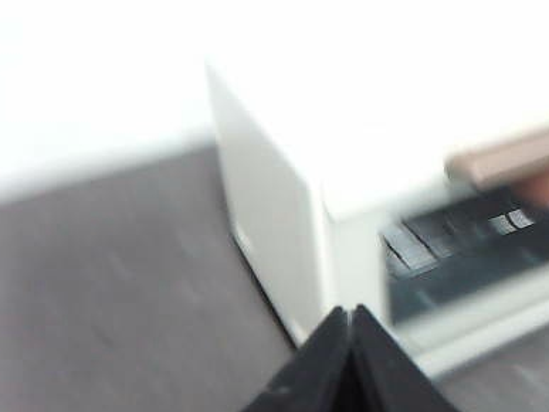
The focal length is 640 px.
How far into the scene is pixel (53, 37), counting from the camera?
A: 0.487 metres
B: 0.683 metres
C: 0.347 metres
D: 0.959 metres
B
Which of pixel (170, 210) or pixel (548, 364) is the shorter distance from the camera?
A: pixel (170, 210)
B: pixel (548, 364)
B
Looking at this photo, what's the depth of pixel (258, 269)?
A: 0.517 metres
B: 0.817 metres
A
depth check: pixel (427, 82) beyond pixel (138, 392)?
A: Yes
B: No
B
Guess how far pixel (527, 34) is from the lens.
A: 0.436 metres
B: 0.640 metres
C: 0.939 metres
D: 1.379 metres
A
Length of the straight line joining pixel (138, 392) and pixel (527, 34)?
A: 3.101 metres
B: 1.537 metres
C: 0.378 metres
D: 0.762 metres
C
